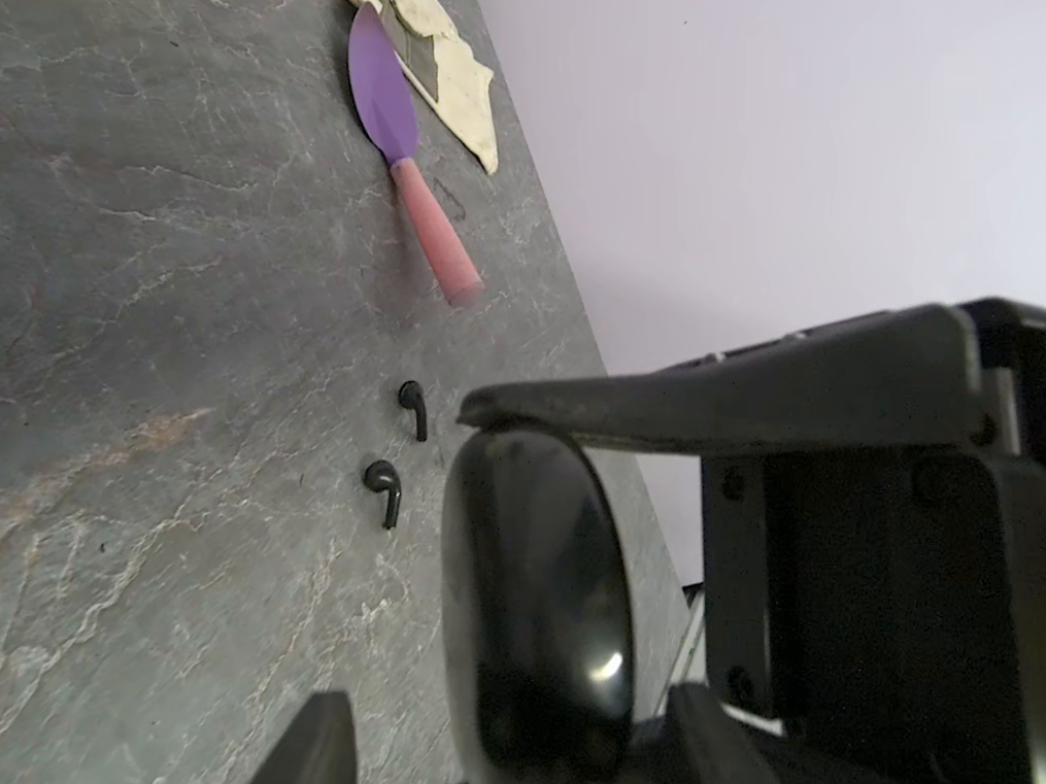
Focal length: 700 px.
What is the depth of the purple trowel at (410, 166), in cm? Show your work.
Actual size ≈ 19.4 cm
Edge pixels: (353, 23), (465, 304)
Apparent size = √((465 − 353)² + (304 − 23)²) = 302 px
Distance = focal length × actual size / apparent size = 700 × 19.4 / 302 = 45.0 cm
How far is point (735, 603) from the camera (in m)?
0.15
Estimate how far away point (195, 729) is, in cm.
23.5
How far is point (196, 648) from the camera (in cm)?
24.5
